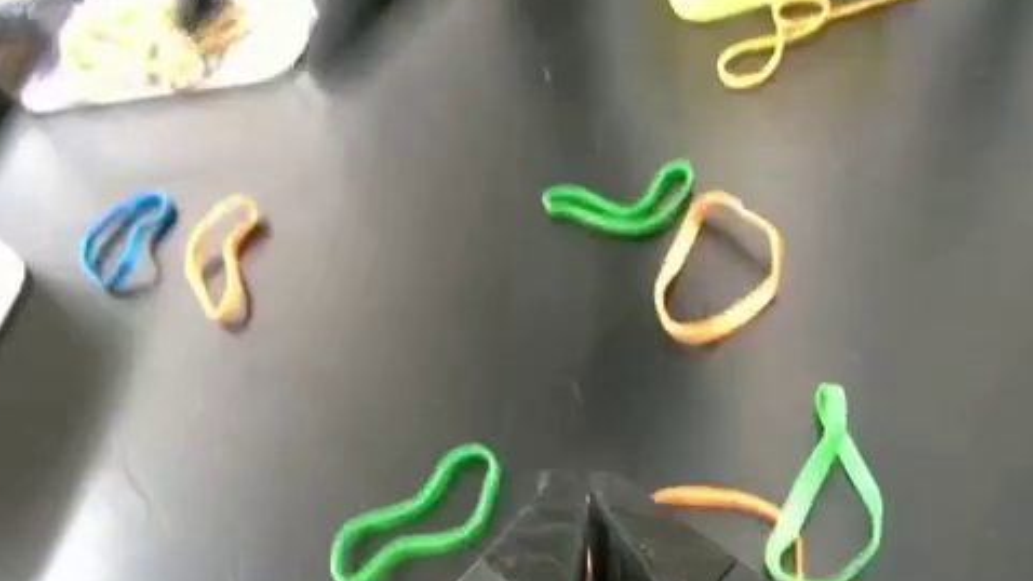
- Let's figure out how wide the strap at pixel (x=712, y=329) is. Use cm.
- 4.7 cm.
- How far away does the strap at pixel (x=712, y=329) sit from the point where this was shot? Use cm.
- 27.0 cm.
